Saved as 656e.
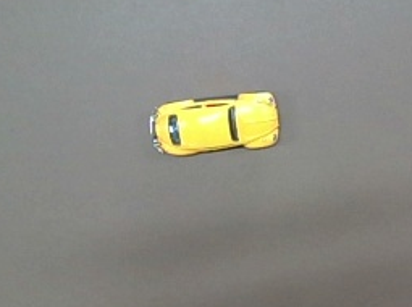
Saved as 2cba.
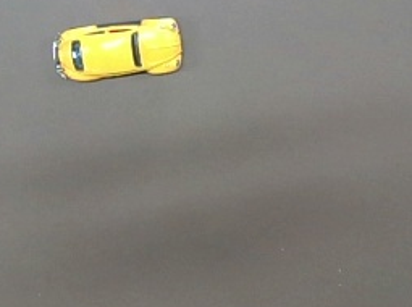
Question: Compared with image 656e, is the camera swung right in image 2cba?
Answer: yes

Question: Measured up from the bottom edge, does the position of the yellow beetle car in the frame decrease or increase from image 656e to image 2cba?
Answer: increase

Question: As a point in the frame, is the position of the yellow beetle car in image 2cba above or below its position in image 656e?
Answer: above

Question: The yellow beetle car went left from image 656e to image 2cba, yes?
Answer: yes

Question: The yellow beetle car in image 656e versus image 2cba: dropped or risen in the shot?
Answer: dropped

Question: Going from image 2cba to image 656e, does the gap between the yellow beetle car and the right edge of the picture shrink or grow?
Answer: shrink

